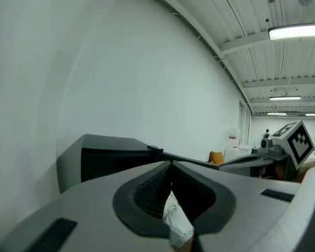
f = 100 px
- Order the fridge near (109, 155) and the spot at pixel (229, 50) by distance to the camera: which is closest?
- The fridge near (109, 155).
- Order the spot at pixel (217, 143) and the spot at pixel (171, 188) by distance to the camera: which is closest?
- The spot at pixel (171, 188).
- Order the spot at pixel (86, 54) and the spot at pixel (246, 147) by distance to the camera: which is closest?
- The spot at pixel (86, 54).
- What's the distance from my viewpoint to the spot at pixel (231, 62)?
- 1.75 meters.
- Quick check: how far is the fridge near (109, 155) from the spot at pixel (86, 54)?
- 0.71 meters.
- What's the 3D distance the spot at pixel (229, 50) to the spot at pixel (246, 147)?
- 2.72 meters.
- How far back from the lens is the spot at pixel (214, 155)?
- 1.61 meters.
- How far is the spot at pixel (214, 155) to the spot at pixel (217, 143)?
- 0.36 meters.
